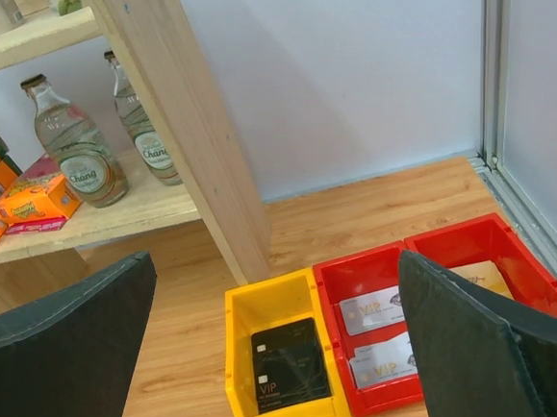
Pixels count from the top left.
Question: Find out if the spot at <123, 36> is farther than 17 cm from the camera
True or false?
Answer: True

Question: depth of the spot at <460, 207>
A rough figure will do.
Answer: Its depth is about 65 cm.

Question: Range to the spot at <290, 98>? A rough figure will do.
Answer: 70 cm from the camera.

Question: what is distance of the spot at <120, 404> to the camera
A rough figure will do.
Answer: The spot at <120, 404> sits about 12 cm away.

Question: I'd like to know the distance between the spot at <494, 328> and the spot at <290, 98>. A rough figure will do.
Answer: About 65 cm.

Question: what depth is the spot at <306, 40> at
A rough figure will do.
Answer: About 65 cm.

